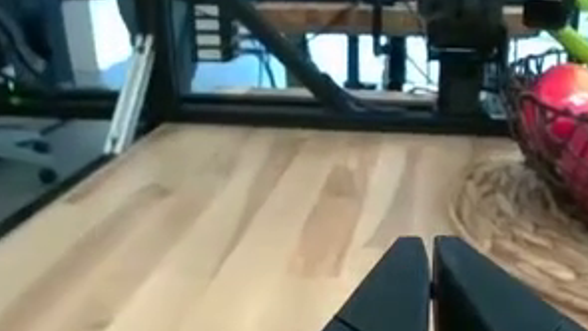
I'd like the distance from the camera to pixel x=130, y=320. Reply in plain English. Pixel x=130, y=320 appears at a camera distance of 0.414 metres.
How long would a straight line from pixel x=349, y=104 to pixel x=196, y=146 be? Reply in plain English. Pixel x=349, y=104 and pixel x=196, y=146 are 0.183 metres apart.
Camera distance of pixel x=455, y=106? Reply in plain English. In this image, the depth of pixel x=455, y=106 is roughly 0.725 metres.
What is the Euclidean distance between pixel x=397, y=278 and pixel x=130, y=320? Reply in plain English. Between pixel x=397, y=278 and pixel x=130, y=320, the distance is 0.353 metres.
